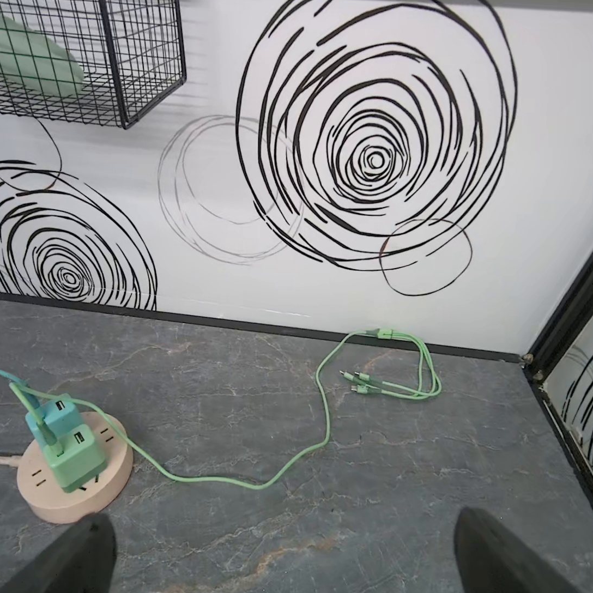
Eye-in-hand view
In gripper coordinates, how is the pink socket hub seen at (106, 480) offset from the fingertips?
16.7 centimetres left / 20.2 centimetres down / 18.9 centimetres forward
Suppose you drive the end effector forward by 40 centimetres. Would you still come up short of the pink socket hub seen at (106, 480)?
No
